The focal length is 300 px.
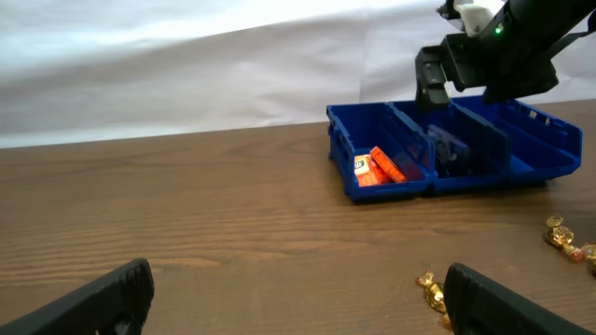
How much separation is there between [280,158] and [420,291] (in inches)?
11.77

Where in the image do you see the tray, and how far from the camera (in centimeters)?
(540,153), 42.8 centimeters

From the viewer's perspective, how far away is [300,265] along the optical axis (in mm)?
312

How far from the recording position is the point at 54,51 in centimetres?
50.4

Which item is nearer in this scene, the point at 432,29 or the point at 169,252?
the point at 169,252

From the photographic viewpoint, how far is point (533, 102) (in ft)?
2.23

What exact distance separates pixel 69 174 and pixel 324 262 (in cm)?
44.5

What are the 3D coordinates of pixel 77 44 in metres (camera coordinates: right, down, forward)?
(-0.374, -0.210, 0.503)

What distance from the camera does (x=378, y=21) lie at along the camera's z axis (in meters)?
0.54

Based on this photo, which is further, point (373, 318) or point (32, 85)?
point (32, 85)

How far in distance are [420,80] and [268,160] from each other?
0.26 meters

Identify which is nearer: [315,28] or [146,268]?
[146,268]

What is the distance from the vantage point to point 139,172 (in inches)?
18.97

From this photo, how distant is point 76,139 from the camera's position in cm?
58.8

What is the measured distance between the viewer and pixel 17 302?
281 millimetres

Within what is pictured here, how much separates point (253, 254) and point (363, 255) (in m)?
0.12

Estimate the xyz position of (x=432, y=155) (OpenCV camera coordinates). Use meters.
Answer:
(0.161, -0.014, 0.364)

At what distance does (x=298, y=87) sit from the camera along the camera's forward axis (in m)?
0.59
